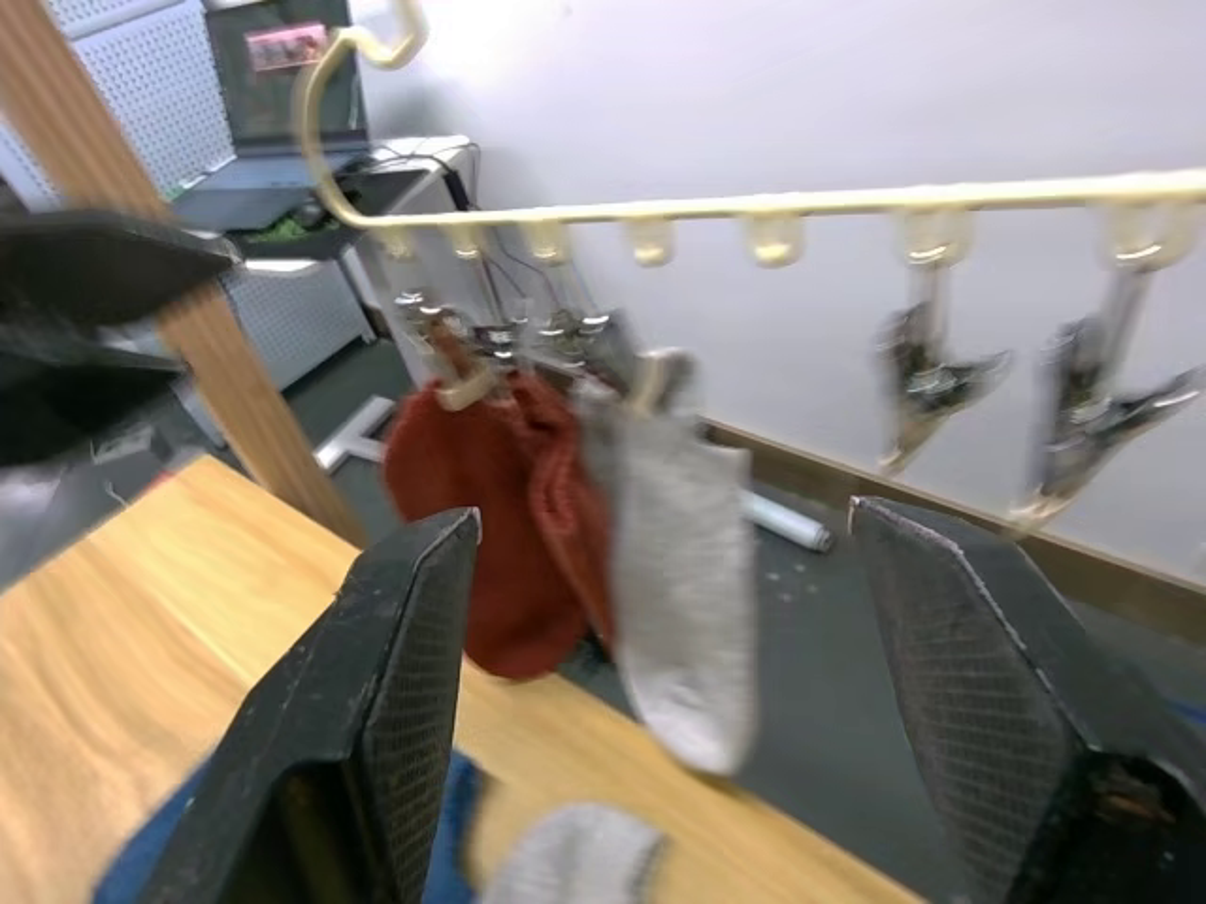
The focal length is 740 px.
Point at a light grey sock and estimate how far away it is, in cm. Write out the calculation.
Pixel: (588, 855)
Edge pixels: (509, 854), (656, 854)
Size in the image = 656 - 509 = 147 px
Actual size ≈ 6.1 cm
Distance = focal length × actual size / size in the image = 740 × 6.1 / 147 = 30.7 cm
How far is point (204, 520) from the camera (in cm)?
51.7
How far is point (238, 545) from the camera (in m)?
0.491
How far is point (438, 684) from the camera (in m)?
0.079
